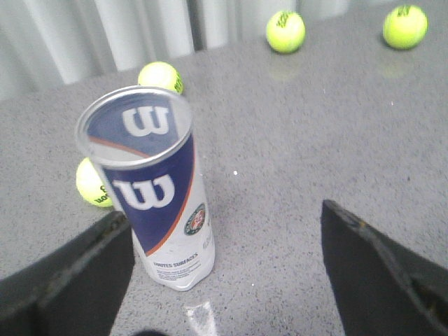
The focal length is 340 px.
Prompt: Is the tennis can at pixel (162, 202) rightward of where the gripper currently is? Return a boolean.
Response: False

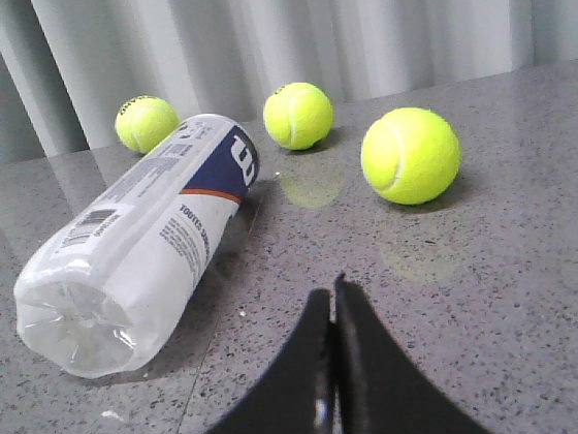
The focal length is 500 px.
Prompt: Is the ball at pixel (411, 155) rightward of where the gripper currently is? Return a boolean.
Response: True

